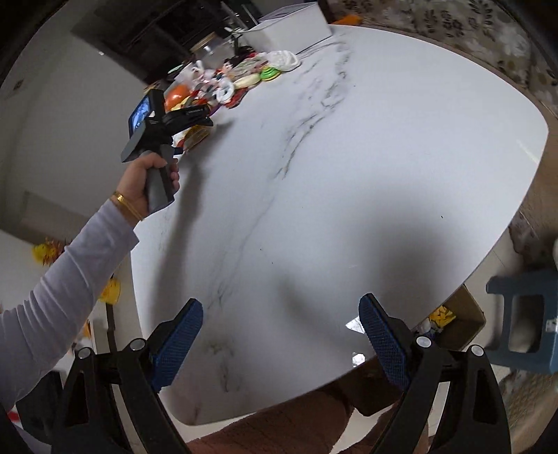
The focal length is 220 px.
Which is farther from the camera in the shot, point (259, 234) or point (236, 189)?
point (236, 189)

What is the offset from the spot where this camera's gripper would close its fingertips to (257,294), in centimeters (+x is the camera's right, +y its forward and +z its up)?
(-2.6, 9.2, -1.8)

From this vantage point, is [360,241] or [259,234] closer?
[360,241]

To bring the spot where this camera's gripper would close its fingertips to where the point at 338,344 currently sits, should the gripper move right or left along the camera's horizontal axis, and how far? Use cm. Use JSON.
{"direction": "right", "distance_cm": 4.9}

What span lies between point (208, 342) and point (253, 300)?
8.7 centimetres

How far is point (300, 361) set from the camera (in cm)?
17.8

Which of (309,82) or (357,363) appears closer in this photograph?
(357,363)

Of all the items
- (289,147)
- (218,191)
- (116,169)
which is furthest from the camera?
(116,169)

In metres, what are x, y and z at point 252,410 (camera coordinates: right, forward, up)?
(-0.032, 0.181, -0.185)

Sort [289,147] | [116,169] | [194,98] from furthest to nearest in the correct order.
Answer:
[116,169]
[194,98]
[289,147]

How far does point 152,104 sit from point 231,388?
410mm

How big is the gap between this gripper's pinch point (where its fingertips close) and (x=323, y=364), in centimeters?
9.0

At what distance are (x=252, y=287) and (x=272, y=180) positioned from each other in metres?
0.130

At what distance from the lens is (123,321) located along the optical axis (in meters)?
1.736

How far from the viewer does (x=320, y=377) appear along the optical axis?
0.165 m

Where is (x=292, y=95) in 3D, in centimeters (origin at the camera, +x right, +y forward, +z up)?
(1.8, 30.1, 24.9)

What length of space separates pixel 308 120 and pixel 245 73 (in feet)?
0.770

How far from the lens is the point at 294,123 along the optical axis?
10.79 inches

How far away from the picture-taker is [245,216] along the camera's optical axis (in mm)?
261

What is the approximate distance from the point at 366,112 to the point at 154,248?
41.4 centimetres

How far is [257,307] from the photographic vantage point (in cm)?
21.7

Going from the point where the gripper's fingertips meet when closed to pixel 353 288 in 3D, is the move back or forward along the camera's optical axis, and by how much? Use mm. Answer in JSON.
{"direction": "forward", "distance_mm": 48}

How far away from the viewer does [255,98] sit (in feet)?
1.149

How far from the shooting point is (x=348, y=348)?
0.535 ft

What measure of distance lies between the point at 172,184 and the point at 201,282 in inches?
5.75

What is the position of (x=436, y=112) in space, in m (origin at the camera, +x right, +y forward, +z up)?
(0.190, 0.174, 0.160)

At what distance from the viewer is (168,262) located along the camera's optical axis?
319 mm
